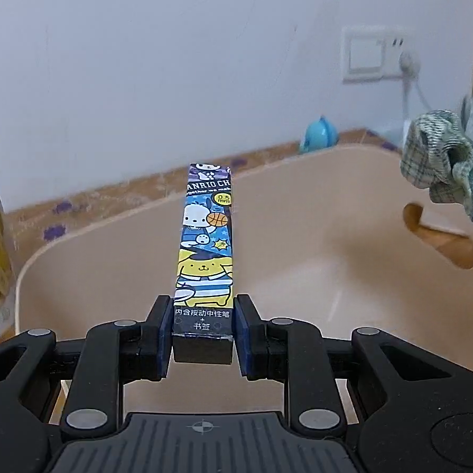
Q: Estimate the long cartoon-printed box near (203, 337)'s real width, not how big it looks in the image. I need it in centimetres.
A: 2.1 cm
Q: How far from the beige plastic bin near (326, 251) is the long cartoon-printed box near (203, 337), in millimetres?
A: 262 mm
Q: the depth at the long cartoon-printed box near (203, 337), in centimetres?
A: 12.3 cm
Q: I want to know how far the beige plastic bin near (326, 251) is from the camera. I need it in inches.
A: 14.1 in
